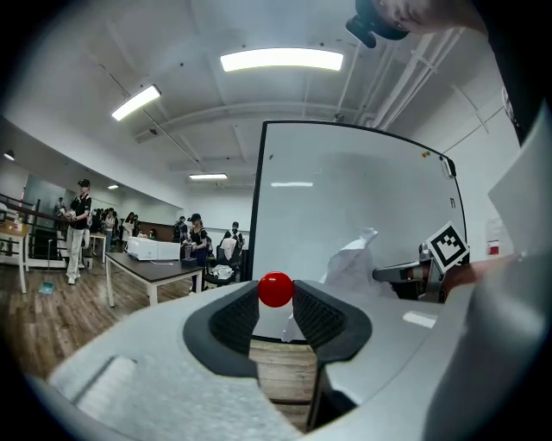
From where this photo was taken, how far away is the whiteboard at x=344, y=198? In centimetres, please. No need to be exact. 43 centimetres.
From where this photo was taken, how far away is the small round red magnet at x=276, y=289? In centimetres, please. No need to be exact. 10 centimetres.
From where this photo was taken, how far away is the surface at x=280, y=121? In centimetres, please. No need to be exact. 52 centimetres.
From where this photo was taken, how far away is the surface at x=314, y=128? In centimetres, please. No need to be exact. 50 centimetres.
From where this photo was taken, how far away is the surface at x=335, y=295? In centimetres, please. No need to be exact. 7 centimetres.
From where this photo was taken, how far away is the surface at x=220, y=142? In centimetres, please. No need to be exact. 290 centimetres.
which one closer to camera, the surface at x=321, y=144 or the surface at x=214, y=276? The surface at x=321, y=144.
